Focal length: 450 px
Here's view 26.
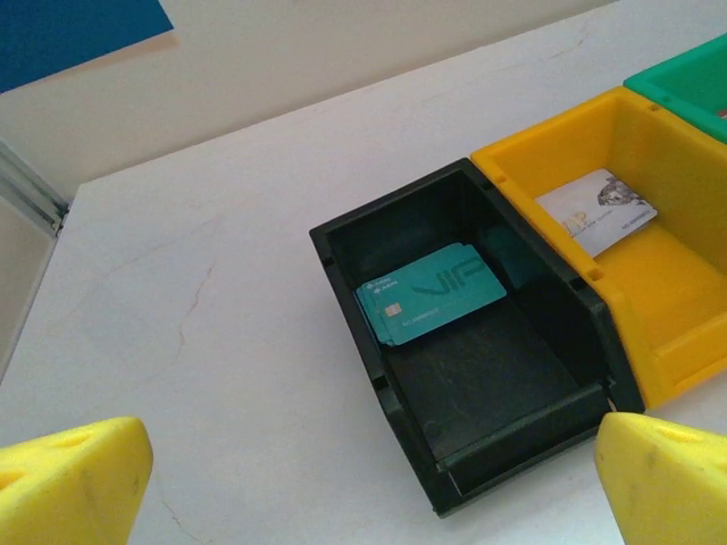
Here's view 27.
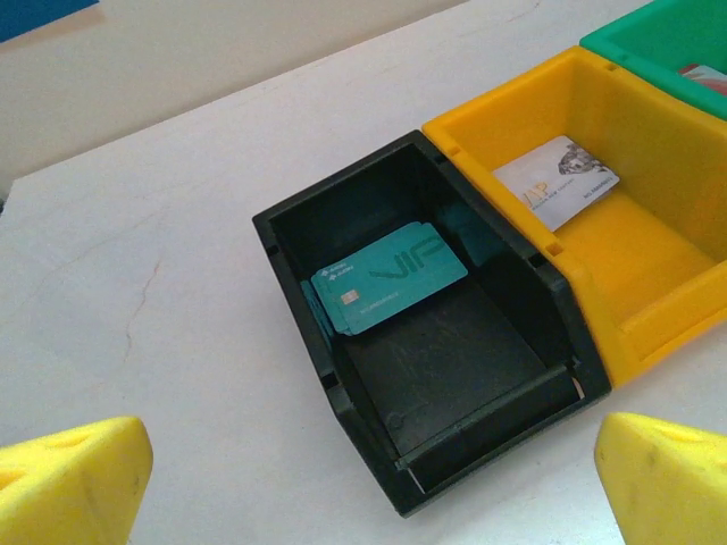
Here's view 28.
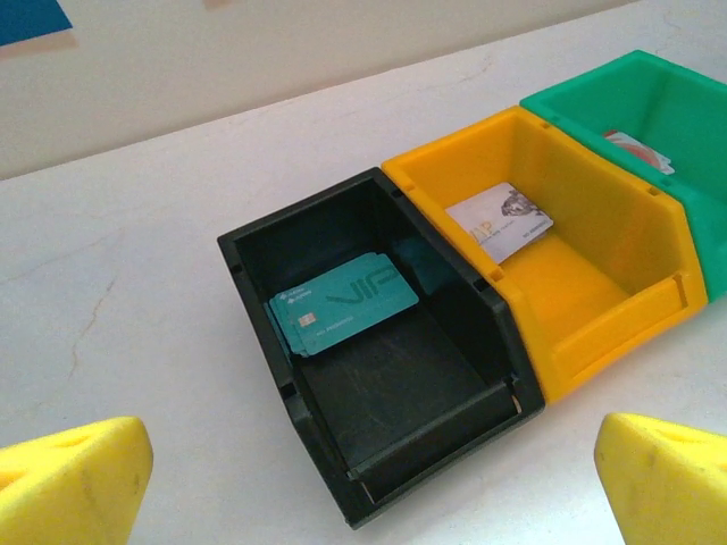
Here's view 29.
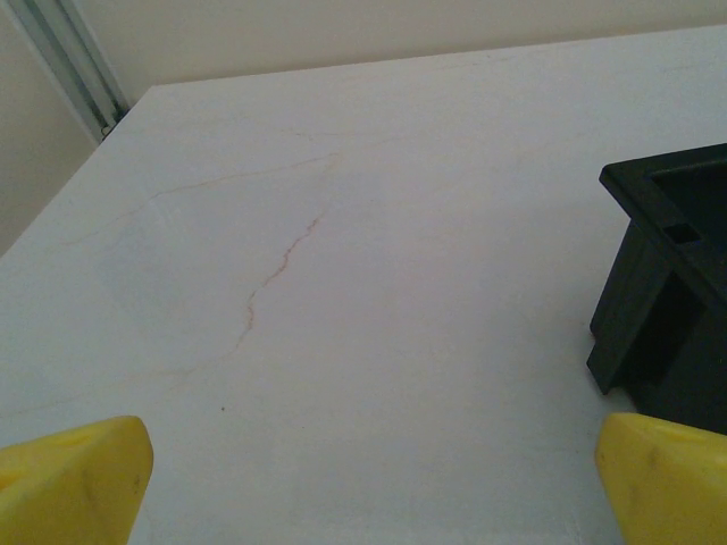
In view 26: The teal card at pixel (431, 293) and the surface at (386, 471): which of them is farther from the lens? teal card at pixel (431, 293)
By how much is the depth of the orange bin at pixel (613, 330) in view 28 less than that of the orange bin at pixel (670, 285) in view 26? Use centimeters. 4.2
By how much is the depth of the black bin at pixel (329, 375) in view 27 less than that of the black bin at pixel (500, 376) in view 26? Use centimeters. 7.9
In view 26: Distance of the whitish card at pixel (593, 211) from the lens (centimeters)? 32.5
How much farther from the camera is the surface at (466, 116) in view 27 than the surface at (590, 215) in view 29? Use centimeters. 4.8
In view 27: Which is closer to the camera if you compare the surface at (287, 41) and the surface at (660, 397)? surface at (660, 397)
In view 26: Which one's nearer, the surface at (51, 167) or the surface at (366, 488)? surface at (366, 488)
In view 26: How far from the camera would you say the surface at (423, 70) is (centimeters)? 52.8
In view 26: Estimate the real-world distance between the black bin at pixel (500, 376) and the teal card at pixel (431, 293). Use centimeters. 7.5
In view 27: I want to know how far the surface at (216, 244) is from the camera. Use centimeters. 38.4
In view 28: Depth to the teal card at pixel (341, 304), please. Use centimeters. 31.9
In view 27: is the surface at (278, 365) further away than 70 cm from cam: No.
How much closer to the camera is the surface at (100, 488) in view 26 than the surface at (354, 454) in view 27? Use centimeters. 17.9
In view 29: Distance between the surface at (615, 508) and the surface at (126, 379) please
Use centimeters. 19.7
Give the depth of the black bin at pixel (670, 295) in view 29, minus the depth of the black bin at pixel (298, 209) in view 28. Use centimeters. -17.0
